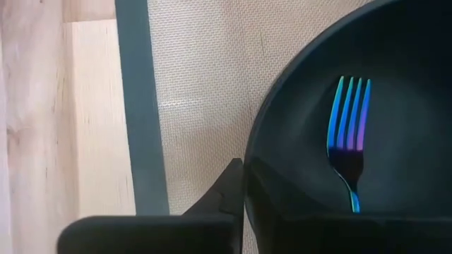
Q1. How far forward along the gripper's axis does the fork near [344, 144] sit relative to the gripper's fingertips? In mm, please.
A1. 41

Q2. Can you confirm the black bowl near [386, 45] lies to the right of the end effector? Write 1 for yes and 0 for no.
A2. 1

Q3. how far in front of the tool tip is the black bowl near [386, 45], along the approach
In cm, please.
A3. 4.1

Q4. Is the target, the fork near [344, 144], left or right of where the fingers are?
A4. right

